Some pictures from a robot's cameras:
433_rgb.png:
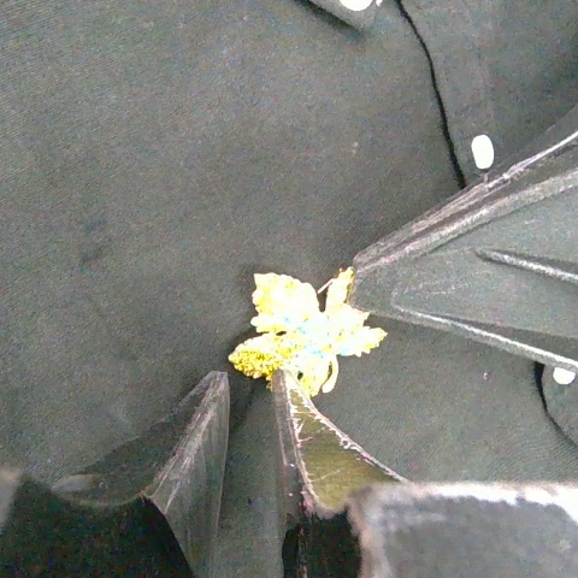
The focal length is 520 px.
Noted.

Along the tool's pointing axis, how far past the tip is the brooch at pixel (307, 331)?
1.0 cm
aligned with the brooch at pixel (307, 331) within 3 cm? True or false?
true
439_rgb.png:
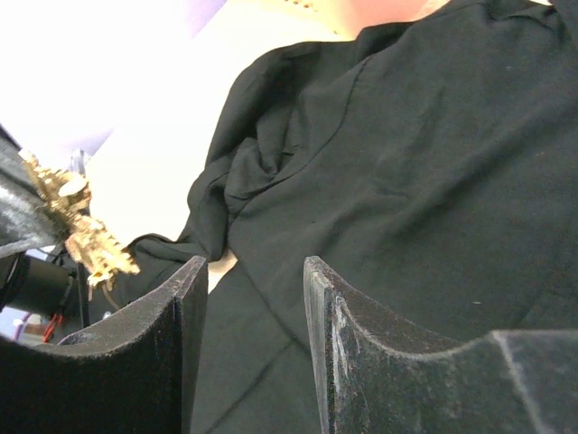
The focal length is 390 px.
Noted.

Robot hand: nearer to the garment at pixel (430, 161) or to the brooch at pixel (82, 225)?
the brooch
